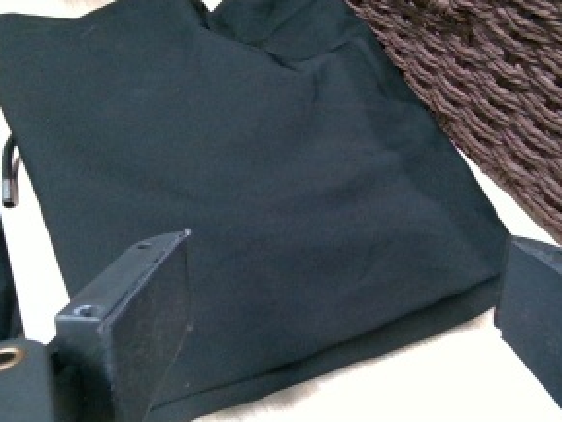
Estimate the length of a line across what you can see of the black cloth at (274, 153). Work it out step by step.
True size ≈ 20.0 cm
Edges: (50, 237), (417, 101)
Size in the image = sqrt((417 - 50)^2 + (237 - 101)^2) = 391 px
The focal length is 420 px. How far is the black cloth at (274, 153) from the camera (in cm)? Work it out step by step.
Depth = focal length * true size / size in the image = 420 * 20.0 / 391 = 21.5 cm
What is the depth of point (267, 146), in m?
0.208
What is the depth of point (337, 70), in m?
0.230
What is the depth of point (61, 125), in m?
0.219
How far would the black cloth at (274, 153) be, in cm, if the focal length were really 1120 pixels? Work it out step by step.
Depth = focal length * true size / size in the image = 1120 * 20.0 / 391 = 57.3 cm
